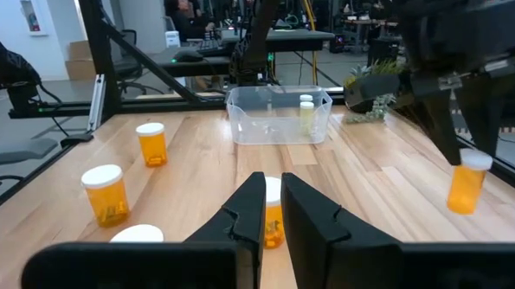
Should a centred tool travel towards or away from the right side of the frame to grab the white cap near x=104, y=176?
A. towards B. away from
B.
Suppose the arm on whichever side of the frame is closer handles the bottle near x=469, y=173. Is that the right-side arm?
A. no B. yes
B.
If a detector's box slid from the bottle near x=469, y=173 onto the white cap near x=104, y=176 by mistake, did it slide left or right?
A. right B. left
B.
